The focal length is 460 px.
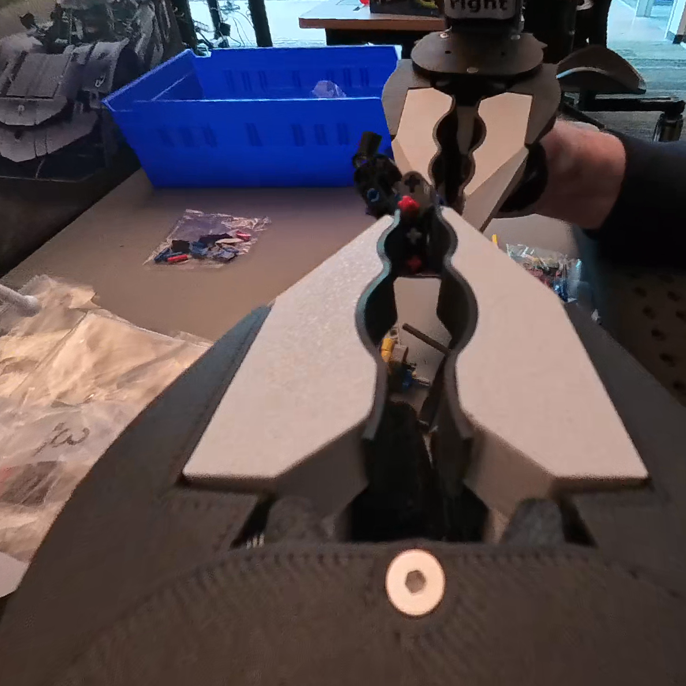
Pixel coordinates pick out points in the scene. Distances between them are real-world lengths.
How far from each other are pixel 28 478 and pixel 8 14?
0.393 m

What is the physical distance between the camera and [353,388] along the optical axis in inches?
3.12

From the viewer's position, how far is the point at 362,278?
0.333 feet

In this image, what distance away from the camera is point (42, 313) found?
14.81 inches

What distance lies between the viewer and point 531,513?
0.060 meters

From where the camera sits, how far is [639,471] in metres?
0.062

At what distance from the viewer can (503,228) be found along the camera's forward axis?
418mm

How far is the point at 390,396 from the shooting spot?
309mm

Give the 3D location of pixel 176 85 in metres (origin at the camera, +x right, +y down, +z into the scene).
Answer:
(-0.203, -0.330, 0.580)

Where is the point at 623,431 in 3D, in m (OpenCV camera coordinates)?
(0.042, 0.013, 0.066)

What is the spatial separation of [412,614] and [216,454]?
34mm

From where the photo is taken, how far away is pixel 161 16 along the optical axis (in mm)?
572

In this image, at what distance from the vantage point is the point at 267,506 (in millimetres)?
69

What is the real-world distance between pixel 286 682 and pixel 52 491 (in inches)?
10.64

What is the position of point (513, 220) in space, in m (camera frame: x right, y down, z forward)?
(0.173, -0.122, 0.425)
